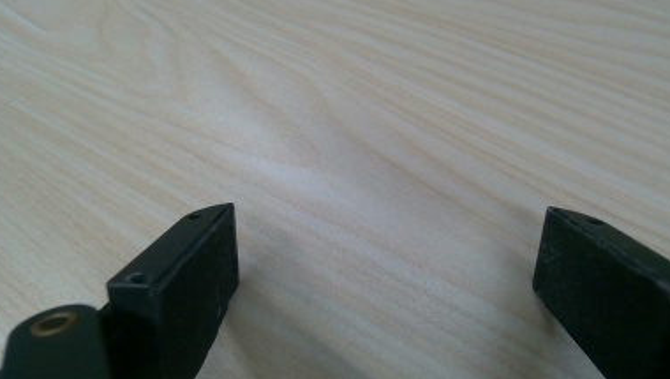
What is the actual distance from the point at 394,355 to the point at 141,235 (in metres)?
0.078

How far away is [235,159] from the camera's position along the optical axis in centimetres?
12.4

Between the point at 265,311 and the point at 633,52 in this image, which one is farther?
the point at 633,52

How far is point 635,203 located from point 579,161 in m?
0.020

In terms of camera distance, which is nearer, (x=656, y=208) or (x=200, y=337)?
(x=200, y=337)

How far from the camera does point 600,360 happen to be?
67 mm

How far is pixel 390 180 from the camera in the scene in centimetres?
11.8

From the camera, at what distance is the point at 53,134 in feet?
0.430

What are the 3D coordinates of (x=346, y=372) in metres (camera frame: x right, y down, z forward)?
(0.003, 0.044, 0.091)

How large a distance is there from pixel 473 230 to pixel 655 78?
0.096 meters

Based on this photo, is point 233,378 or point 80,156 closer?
point 233,378

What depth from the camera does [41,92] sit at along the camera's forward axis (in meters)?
0.141

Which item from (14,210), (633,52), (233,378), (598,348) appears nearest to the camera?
(598,348)

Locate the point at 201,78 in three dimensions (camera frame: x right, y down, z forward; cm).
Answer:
(-4.8, -4.0, 14.2)

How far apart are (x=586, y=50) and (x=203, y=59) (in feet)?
0.478

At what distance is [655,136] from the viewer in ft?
0.402

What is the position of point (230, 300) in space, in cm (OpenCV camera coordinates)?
(-2.8, 3.0, 10.2)

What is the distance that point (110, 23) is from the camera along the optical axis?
159mm

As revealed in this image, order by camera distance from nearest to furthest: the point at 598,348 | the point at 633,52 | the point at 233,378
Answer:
the point at 598,348, the point at 233,378, the point at 633,52

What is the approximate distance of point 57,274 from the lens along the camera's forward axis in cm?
10.6

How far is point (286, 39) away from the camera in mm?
151

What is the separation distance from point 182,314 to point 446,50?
12.9cm
